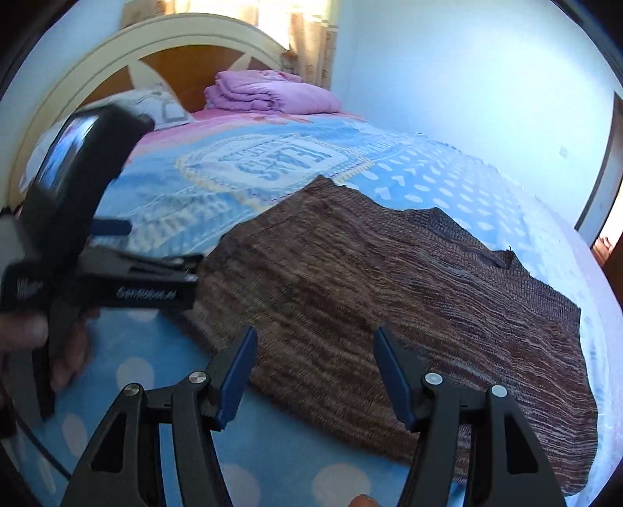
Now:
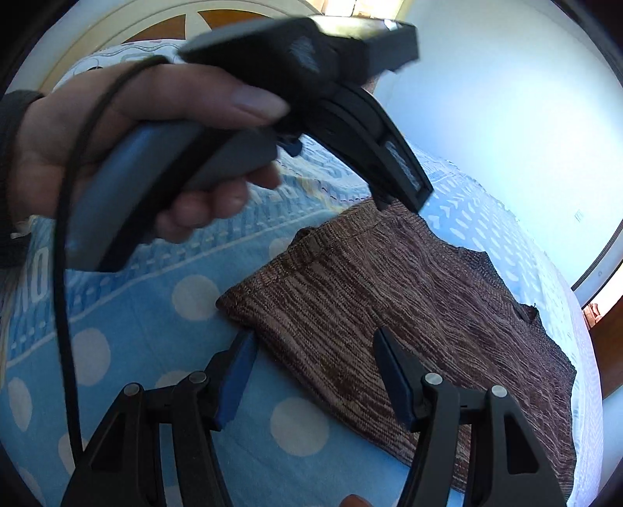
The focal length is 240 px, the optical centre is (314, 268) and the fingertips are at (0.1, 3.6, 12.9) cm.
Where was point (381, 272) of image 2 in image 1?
[300, 254]
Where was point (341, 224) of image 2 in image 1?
[255, 221]
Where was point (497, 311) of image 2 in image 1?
[452, 263]
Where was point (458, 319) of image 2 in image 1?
[396, 280]
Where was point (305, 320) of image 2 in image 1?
[220, 307]
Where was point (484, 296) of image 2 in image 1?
[434, 252]
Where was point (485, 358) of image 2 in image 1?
[431, 314]
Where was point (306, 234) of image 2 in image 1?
[222, 238]
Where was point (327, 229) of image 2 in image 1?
[238, 229]
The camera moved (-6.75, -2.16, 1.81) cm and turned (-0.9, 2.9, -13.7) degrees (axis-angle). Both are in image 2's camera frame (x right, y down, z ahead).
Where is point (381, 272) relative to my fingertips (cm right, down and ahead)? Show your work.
In image 1: (300, 254)
Lens distortion: small
With the camera's turn undone = (300, 254) rotated by (0.9, -2.9, 13.7) degrees = (292, 246)
Shift in x = 292 - 381 = -89 px
Pixels from centre = 292 - 314 = -22 px
Depth = (focal length * move right - pixels from centre * move ahead) / shift = (240 * (-6.75) - (-22) * 1.81) / (-89) = (-1620 - (-39.82)) / (-89) = -1580.18 / (-89) = 17.8 cm
Right of the camera ≈ 5.2 cm
Down from the camera ≈ 0.4 cm
From the fingertips = (right, down, depth) - fingertips = (5.2, 0.4, 17.8) - (0.1, 3.6, 12.9) = (5.1, -3.2, 4.9) cm
Between the fingers? no
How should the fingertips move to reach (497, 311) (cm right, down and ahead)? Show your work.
In image 1: (452, 263)
Lens distortion: too large to triangulate
Depth by eye ≈ 19.1 cm
Right of the camera ≈ 18.9 cm
Down from the camera ≈ 4.5 cm
From the fingertips = (right, down, depth) - fingertips = (18.9, 4.5, 19.1) - (0.1, 3.6, 12.9) = (18.8, 0.9, 6.2) cm
Between the fingers? no
